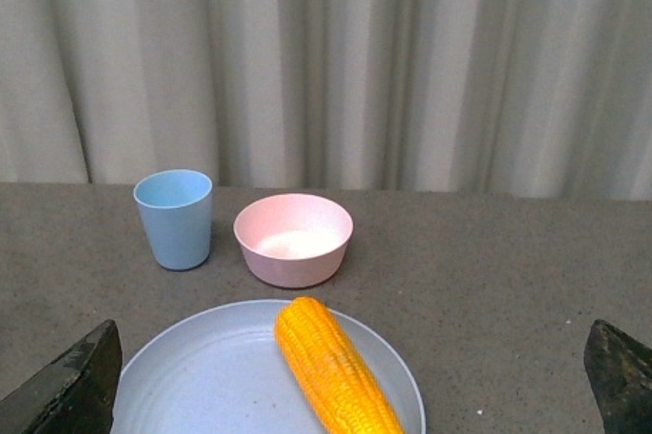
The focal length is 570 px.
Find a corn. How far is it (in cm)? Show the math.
Pixel: (346, 399)
Edges: (314, 408), (371, 373)
Size in the image = √((371 - 314)² + (408 - 373)²) = 67 px
True size ≈ 4.6 cm
Distance from the camera = focal length · true size / size in the image = 570 · 4.6 / 67 = 39.1 cm
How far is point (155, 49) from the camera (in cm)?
64.0
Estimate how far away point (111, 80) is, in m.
0.673
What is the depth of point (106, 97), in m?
0.688
